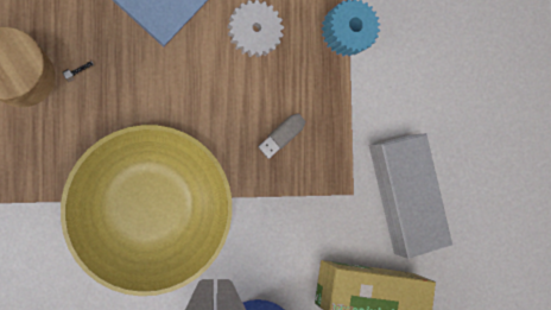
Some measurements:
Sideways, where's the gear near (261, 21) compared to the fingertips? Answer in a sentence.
It comes to 1.4 inches to the right.
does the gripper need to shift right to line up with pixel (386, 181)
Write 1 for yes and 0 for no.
1
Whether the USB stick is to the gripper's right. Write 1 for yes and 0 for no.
1
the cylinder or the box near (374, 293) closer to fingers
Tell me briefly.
Looks like the cylinder.
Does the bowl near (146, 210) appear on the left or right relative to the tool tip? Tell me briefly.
Left, judging by the image.
